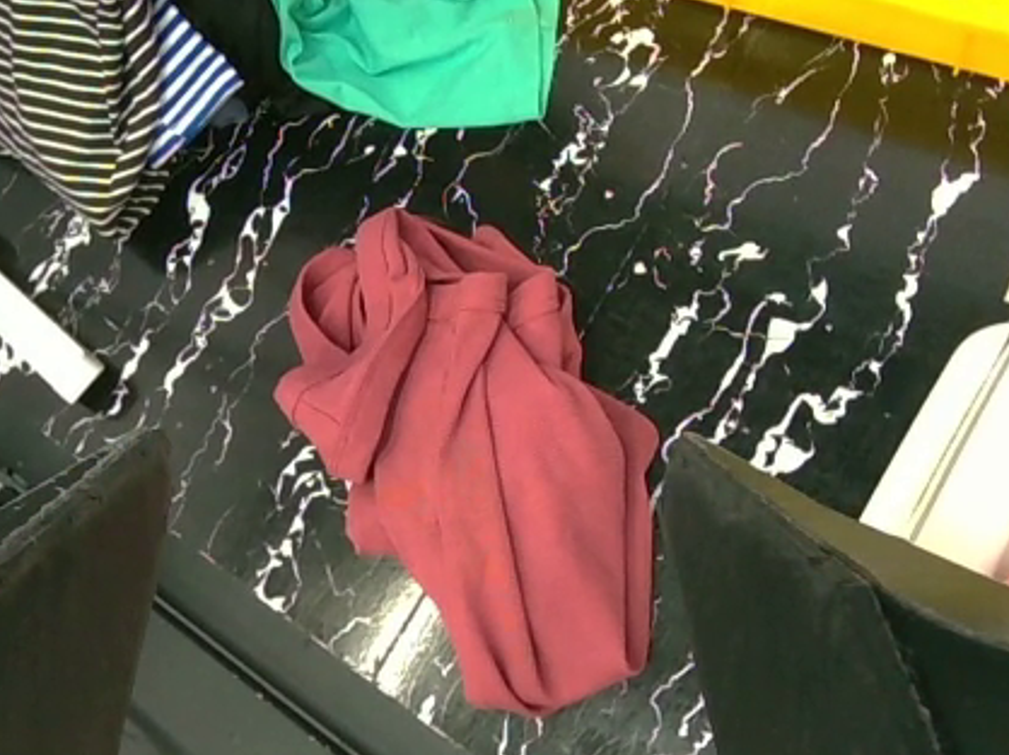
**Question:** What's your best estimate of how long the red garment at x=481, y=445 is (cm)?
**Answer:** 25

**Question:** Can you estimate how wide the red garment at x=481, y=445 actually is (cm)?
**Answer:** 14

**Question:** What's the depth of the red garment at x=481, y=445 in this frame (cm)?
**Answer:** 44

